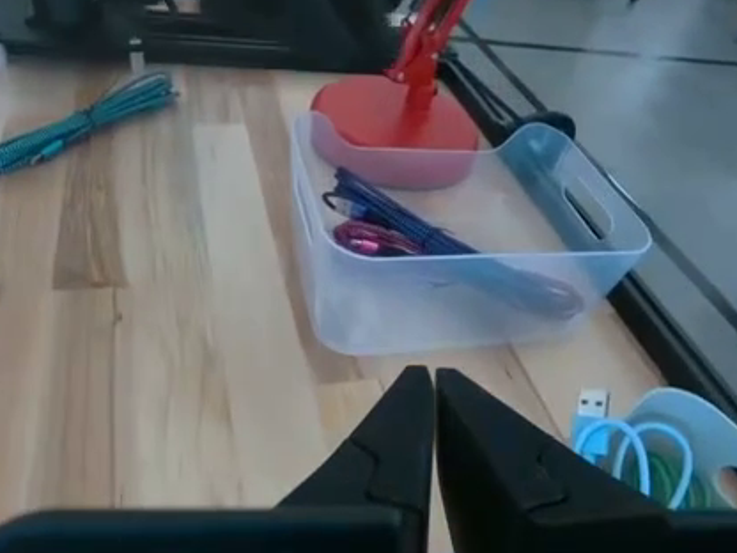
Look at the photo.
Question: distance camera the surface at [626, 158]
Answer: 255.9 centimeters

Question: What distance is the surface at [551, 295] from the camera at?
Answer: 32.4 centimeters

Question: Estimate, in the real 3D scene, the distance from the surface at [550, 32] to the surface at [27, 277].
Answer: 374.0 centimeters

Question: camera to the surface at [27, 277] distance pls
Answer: 31.9 centimeters

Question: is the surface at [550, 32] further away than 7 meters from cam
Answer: no

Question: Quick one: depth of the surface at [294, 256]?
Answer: 37.3 centimeters

